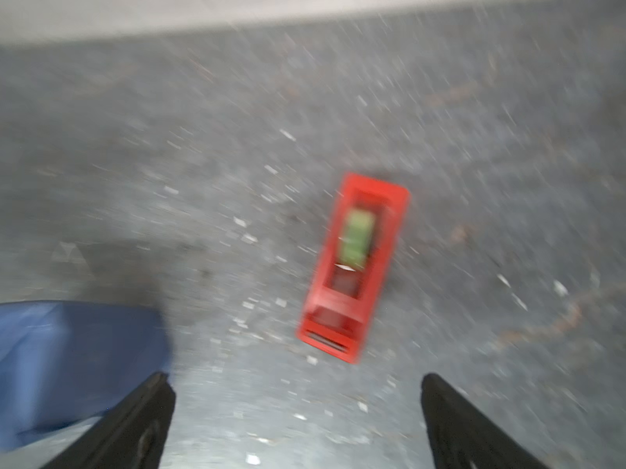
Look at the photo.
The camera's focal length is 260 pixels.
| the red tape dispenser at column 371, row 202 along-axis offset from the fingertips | 17 cm |
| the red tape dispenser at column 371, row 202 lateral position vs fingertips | right: 7 cm |
